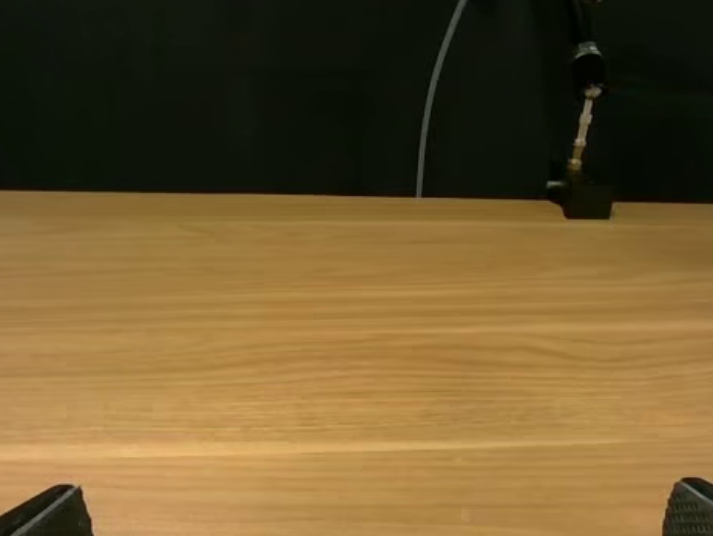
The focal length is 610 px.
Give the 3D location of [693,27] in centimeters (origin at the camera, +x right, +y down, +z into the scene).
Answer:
(36.8, -26.3, 65.9)

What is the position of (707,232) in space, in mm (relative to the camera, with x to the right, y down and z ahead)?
(338, -34, 574)

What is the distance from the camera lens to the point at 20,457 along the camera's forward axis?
0.29m

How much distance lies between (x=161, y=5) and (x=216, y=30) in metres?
0.06

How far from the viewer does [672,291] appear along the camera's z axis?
46.6 centimetres

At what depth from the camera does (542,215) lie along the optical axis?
1.937 ft

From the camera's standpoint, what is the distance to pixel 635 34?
26.03 inches

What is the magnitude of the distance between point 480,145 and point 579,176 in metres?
0.14

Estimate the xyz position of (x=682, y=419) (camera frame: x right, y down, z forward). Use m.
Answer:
(0.185, 0.086, 0.333)

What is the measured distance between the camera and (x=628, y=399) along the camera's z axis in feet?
1.14

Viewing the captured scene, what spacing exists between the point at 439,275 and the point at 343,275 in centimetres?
7.5

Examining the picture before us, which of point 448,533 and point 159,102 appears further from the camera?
point 159,102

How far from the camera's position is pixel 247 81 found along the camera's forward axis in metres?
0.65

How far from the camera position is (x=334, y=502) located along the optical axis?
274 millimetres

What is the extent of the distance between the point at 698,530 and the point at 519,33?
653 millimetres

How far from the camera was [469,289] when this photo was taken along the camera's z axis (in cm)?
45.6

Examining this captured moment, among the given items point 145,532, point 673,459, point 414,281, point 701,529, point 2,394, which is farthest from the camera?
point 414,281

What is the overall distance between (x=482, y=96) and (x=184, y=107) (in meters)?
0.32

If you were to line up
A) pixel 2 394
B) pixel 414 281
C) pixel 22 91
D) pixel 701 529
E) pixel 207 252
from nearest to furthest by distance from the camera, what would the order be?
pixel 701 529 → pixel 2 394 → pixel 414 281 → pixel 207 252 → pixel 22 91

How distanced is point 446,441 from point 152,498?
147 mm

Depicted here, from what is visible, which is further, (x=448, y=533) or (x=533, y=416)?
(x=533, y=416)

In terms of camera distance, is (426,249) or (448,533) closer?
(448,533)

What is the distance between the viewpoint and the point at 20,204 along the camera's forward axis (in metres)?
0.56
